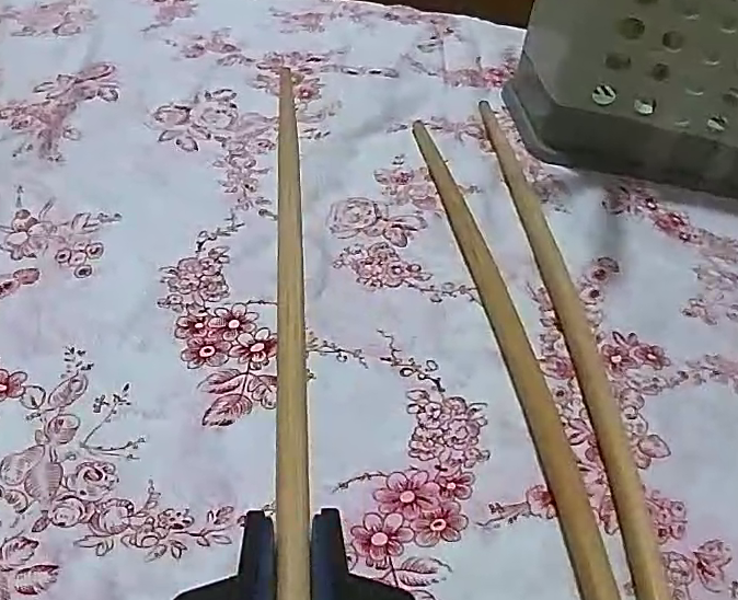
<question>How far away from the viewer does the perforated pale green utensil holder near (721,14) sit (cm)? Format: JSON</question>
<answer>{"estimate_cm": 20.4}</answer>
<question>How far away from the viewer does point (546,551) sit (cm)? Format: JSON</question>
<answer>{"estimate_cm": 13.8}</answer>
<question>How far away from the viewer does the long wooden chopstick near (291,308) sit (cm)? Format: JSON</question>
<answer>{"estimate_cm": 17.3}</answer>
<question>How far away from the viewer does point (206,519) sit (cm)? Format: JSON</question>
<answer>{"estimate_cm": 13.0}</answer>
